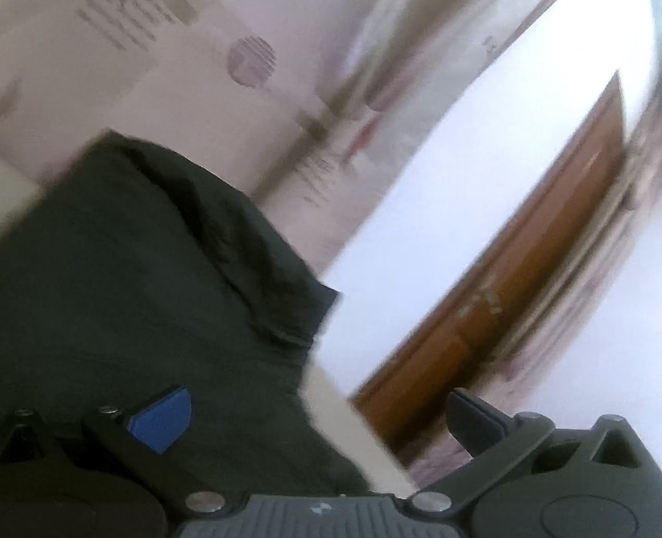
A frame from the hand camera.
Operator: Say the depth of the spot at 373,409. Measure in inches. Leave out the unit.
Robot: 44.9
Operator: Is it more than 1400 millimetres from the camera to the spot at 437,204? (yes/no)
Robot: no
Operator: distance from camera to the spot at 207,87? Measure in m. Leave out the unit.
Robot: 0.511
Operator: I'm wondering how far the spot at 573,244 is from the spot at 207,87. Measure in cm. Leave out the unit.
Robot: 145.1
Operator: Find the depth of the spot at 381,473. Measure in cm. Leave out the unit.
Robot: 57.9
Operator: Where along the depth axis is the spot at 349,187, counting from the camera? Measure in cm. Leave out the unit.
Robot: 70.8
